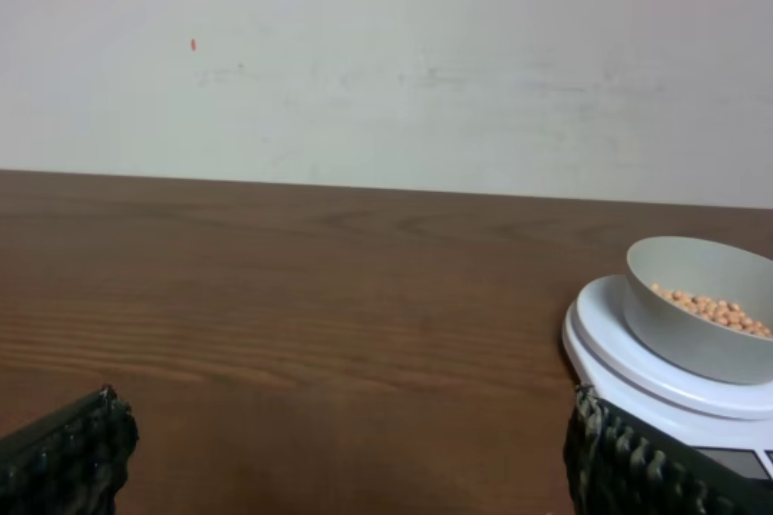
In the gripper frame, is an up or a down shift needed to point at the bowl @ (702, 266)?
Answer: down
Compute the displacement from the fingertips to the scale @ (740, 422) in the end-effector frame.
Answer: 8.9 in right, 5.3 in down, 5.1 in forward
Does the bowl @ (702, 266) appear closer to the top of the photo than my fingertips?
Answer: yep
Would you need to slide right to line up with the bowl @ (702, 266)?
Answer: yep
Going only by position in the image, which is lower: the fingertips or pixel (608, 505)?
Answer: pixel (608, 505)
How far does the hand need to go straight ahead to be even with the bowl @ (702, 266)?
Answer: around 9.5 in
